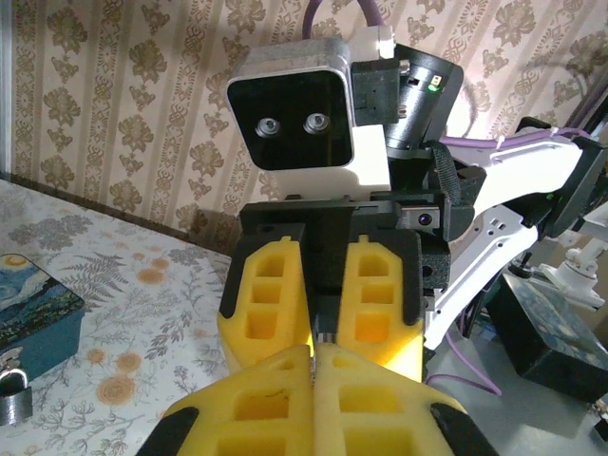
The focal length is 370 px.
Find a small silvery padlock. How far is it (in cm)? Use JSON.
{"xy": [15, 391], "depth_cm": 35.9}
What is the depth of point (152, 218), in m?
0.782
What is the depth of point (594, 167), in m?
0.386
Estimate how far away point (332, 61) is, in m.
0.121
